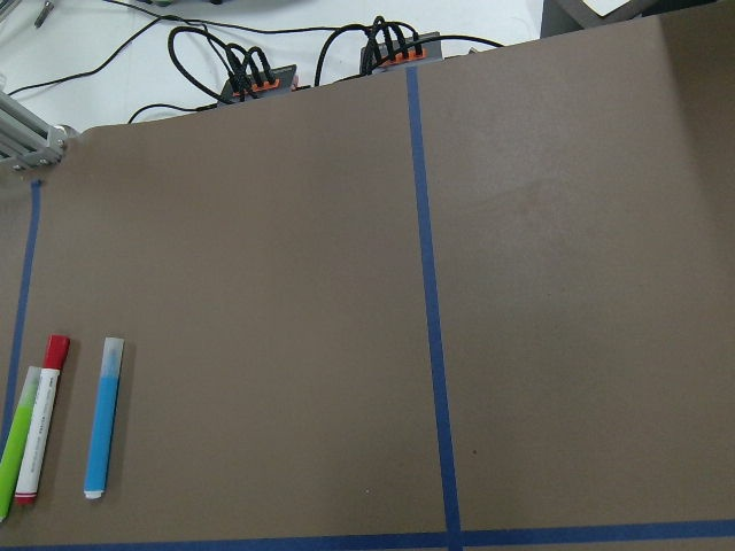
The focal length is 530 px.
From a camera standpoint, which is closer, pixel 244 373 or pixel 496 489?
pixel 496 489

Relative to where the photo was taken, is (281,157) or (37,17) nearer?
(281,157)

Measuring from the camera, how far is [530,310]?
1.331ft

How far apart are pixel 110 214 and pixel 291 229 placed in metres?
0.194

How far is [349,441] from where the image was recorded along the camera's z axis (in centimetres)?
40.8

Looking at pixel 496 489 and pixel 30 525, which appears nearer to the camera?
pixel 496 489

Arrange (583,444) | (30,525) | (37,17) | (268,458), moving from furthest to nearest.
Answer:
(37,17) → (30,525) → (268,458) → (583,444)

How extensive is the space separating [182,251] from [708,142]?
0.453 meters

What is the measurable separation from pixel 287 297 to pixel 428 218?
0.138 metres

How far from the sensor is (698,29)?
44.0cm

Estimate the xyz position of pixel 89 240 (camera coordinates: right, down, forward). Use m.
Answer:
(-0.275, -0.033, 0.522)

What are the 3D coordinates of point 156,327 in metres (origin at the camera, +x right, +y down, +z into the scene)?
(-0.190, 0.049, 0.476)

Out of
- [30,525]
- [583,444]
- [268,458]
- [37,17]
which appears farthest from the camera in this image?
[37,17]

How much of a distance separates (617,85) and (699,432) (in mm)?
279

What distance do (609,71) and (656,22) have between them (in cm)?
6.1

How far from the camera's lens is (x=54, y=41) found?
0.779 meters

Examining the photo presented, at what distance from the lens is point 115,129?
0.550m

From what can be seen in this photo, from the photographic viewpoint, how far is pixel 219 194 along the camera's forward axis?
0.502 metres

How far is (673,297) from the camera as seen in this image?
0.385m

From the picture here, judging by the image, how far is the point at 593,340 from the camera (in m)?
0.389

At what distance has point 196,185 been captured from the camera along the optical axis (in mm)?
511

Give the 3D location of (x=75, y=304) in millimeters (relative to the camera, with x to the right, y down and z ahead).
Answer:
(-279, 30, 504)

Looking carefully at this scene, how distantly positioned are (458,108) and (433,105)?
0.023 m
